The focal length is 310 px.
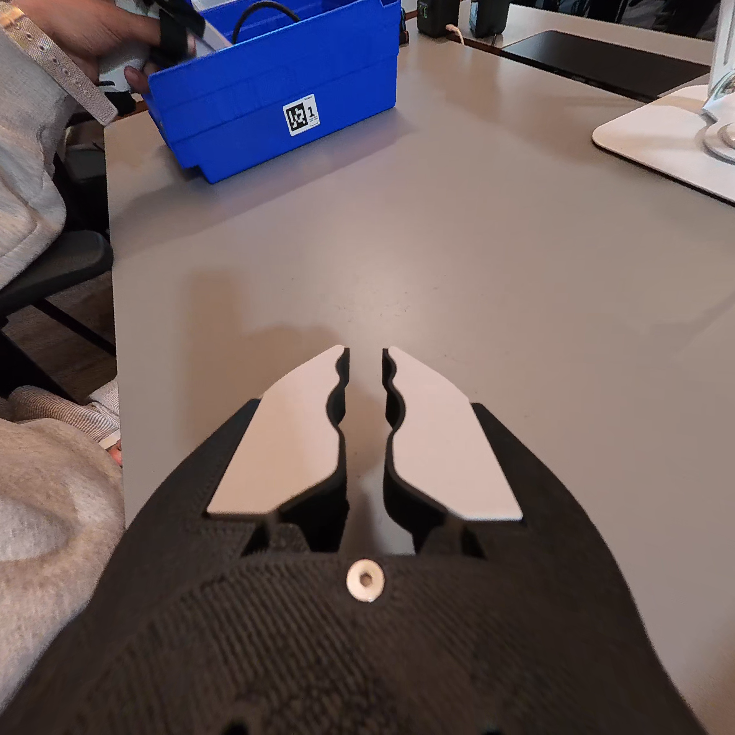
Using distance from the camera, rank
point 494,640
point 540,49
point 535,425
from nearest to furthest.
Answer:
point 494,640
point 535,425
point 540,49

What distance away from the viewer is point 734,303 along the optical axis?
0.644 feet

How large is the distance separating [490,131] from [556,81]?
5.74 inches

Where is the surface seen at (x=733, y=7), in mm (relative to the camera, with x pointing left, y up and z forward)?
(-275, 271, 232)

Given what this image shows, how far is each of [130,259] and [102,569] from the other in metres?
0.275

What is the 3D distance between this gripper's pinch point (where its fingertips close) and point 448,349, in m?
0.083

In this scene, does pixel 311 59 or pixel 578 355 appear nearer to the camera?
pixel 578 355

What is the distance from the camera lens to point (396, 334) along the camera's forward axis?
0.220 meters

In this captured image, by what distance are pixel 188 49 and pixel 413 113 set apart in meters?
0.254

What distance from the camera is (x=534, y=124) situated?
343 millimetres

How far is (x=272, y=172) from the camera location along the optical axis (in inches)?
14.37

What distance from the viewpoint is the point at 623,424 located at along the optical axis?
16.8cm

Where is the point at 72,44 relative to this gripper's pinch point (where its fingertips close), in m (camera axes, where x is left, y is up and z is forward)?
(0.251, 0.269, 0.118)

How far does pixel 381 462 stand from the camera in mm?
175

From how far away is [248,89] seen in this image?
31.6 centimetres

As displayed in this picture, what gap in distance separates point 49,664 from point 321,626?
211mm

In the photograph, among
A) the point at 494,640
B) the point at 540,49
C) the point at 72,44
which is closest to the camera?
the point at 494,640

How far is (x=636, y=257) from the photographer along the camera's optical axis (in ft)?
0.743

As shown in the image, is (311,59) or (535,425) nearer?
(535,425)

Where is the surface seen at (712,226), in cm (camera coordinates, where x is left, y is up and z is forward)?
(-26.0, 10.6, 23.2)

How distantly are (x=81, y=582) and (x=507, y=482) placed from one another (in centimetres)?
23.6

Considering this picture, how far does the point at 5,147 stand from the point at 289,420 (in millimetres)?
384

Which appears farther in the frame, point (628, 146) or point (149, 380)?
point (628, 146)

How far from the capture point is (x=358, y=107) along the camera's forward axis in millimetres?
387

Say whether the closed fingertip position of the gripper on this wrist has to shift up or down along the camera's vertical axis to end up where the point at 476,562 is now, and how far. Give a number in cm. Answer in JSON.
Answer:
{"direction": "down", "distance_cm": 4.1}

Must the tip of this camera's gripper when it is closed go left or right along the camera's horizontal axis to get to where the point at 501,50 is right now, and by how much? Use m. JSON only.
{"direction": "right", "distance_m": 0.203}

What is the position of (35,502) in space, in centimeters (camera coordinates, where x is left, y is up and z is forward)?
(21.1, -8.6, 19.6)
